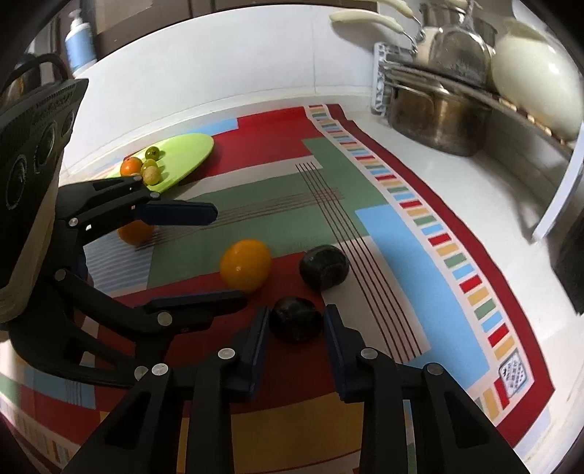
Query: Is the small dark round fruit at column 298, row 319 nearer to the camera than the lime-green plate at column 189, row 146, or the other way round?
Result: small dark round fruit
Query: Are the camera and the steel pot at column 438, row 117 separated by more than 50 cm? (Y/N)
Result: N.
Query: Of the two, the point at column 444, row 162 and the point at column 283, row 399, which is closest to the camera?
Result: point at column 283, row 399
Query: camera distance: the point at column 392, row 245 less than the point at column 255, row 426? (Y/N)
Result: N.
